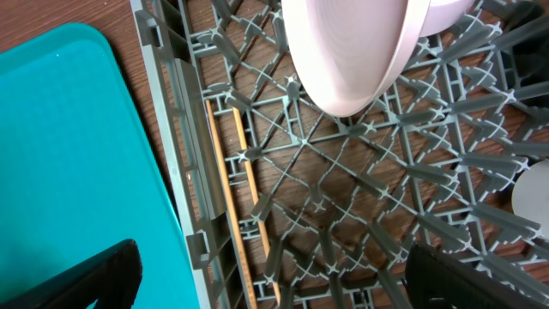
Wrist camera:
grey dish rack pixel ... column 171, row 69
